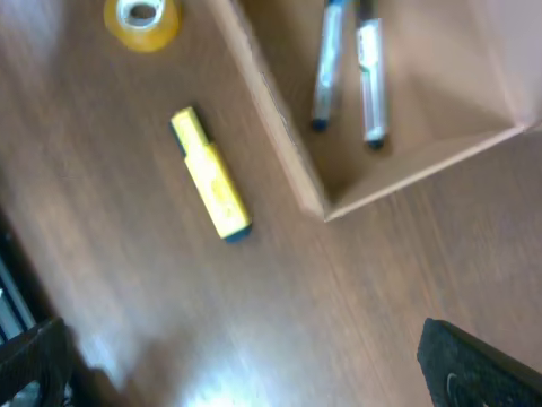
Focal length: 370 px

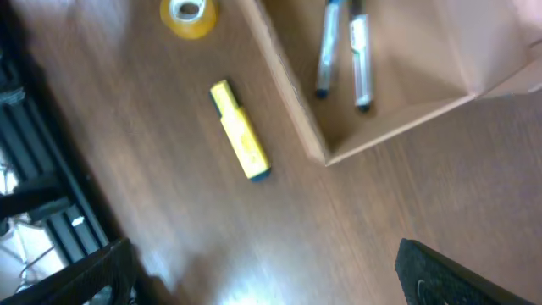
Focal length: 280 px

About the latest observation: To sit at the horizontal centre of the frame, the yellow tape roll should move right.
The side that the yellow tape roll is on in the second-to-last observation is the left.
